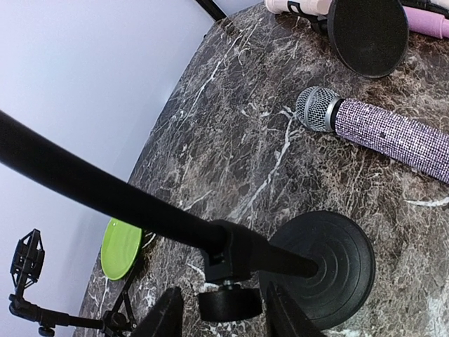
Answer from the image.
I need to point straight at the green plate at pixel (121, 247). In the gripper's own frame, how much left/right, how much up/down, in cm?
Move 19.2 centimetres left and 22.0 centimetres down.

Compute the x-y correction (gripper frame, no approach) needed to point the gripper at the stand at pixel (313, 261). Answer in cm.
Shift 7.7 centimetres right and 5.8 centimetres down.

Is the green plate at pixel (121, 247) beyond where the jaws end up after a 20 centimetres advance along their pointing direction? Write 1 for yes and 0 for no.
1

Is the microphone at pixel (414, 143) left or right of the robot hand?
Confirmed: right.

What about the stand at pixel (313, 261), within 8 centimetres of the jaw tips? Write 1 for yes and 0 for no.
0

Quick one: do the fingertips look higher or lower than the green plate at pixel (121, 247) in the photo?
The fingertips are lower in the photo.

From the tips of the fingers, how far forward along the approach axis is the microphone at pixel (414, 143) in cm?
Still 8.3 centimetres.

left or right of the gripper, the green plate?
Left.

